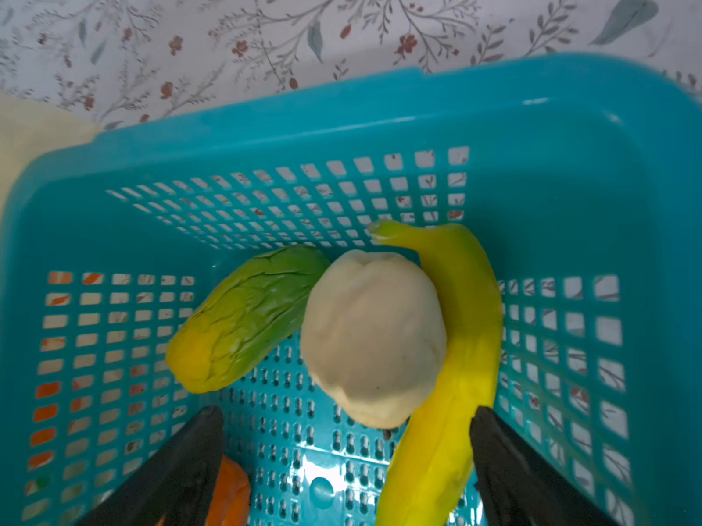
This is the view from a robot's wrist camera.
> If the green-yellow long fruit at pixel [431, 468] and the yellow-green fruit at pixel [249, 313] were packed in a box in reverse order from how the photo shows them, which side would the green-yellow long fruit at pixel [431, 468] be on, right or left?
left
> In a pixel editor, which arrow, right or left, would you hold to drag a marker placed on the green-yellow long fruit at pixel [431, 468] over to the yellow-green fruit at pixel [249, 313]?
left
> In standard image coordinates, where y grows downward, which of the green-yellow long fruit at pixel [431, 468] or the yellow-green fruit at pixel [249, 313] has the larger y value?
the green-yellow long fruit
